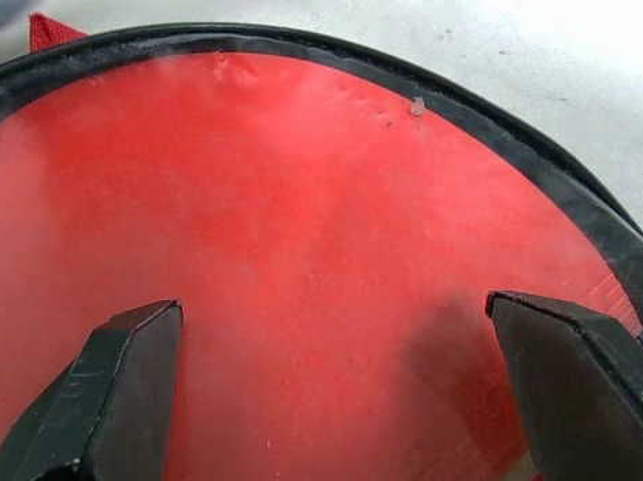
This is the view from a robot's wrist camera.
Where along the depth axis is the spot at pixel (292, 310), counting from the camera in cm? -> 11.1 cm
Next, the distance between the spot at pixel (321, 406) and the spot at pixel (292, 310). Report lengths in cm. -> 2.1 cm
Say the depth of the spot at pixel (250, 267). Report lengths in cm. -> 11.6 cm
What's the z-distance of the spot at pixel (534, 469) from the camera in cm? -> 10.1 cm
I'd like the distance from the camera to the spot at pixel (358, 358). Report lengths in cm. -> 10.7 cm
